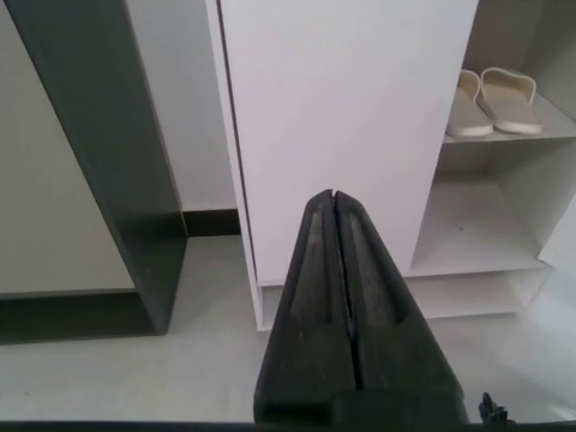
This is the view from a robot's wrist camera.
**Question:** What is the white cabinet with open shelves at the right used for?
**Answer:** storing shoes

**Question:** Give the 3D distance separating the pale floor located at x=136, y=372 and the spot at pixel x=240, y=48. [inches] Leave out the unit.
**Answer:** 21

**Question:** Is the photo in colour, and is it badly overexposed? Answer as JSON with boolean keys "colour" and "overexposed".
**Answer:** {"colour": true, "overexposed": false}

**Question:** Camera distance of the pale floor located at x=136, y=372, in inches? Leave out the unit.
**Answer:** 25

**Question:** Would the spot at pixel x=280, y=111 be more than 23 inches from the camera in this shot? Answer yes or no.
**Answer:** no

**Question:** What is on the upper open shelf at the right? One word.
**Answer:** slippers

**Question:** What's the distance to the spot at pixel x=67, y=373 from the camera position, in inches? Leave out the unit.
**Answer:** 25

